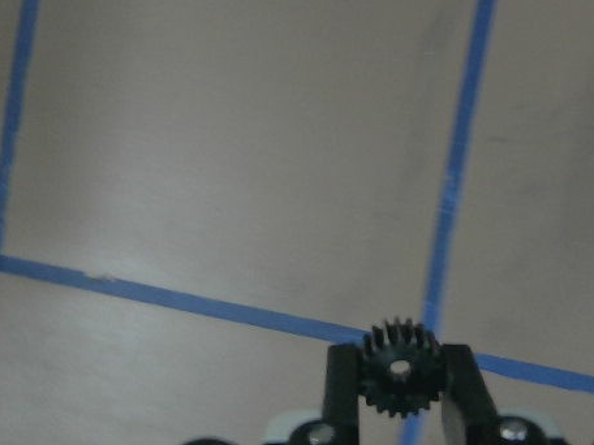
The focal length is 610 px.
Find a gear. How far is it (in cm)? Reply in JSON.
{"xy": [401, 363], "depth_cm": 15.9}
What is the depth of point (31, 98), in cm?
33.8
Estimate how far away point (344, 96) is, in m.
0.327
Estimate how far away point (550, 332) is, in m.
0.326
